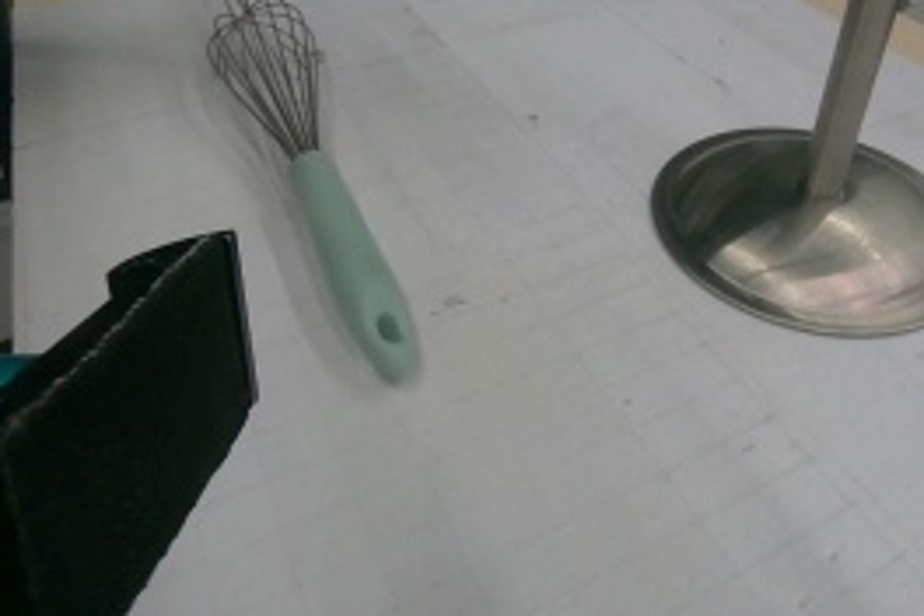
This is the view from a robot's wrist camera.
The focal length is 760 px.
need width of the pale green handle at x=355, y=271 Roughly 0.023m.
